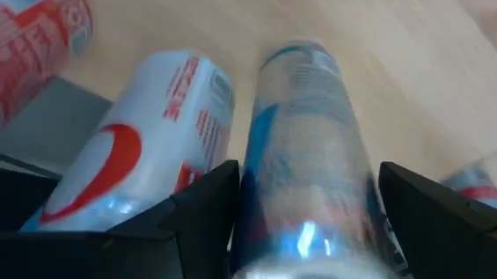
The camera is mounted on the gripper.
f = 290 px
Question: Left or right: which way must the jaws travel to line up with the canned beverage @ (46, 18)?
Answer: Left.

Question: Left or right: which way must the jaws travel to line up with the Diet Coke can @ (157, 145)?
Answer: Left.

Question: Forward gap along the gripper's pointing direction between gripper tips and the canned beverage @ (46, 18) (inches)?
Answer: 1.4 inches.

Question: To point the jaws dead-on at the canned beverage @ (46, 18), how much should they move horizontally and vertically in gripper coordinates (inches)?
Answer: 4.5 inches left, then 2.2 inches up.

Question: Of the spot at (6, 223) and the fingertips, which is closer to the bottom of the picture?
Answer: The spot at (6, 223).

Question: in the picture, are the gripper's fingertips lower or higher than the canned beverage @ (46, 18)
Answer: Lower.

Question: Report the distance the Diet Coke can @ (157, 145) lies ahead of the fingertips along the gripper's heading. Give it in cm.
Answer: 1.0 centimetres.

